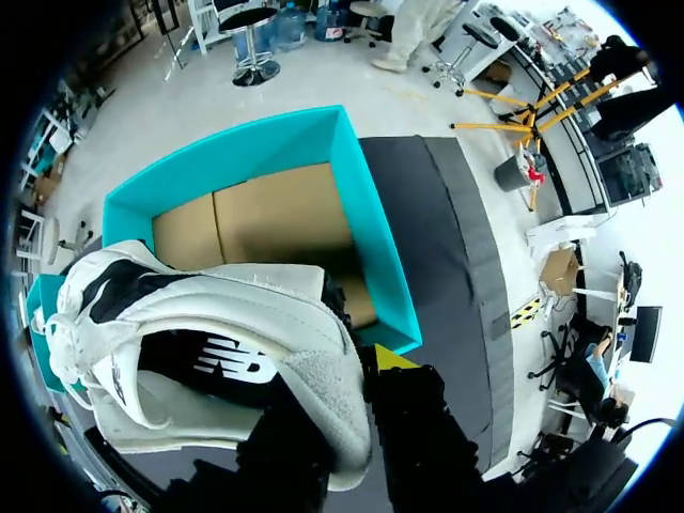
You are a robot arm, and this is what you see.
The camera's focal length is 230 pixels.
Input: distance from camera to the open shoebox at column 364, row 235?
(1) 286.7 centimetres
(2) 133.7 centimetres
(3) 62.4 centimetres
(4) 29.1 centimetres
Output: (4)
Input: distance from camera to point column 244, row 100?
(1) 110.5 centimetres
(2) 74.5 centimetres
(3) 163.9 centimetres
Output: (1)
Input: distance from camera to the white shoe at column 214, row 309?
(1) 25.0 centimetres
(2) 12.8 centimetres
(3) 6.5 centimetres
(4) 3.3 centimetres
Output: (3)
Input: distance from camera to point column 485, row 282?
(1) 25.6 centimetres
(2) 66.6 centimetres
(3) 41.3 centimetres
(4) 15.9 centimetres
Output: (3)
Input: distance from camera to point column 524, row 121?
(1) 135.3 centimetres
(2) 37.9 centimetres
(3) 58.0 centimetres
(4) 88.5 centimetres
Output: (1)
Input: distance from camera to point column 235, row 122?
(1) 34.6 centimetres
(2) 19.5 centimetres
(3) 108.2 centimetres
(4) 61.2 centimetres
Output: (3)
